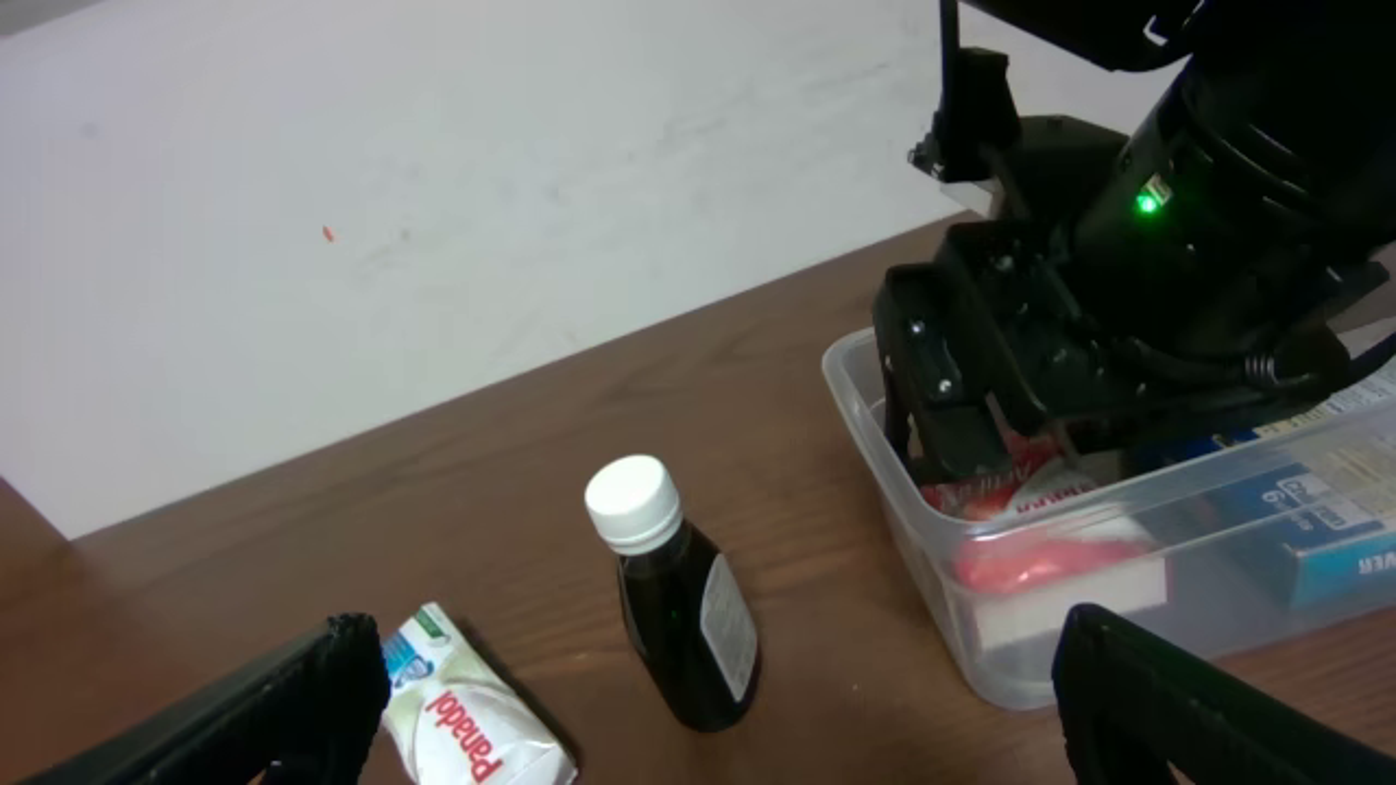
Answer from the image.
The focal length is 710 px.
To avoid crossing, the arm entering from the image's left edge should take which object, the dark bottle at 686,611 or the white packet at 467,731? -> the white packet
If we cropped this photo down to only its right half, would the part of the box at 1229,611 still be in it? -> yes
If you subtract the horizontal image position of the dark bottle at 686,611 from that of the white packet at 467,731, measured from the left edge, is the result positive? -> no
